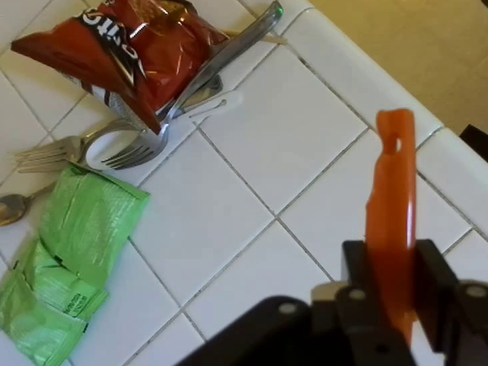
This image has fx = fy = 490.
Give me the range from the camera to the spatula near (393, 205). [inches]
Roughly 6.2 inches from the viewpoint.

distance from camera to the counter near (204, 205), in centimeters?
Close to 42.8 centimeters.

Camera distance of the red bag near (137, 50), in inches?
That's 16.8 inches.

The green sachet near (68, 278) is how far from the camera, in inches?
Estimated at 16.9 inches.

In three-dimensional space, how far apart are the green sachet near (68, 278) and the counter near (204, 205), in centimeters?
Just about 13.6 centimeters.

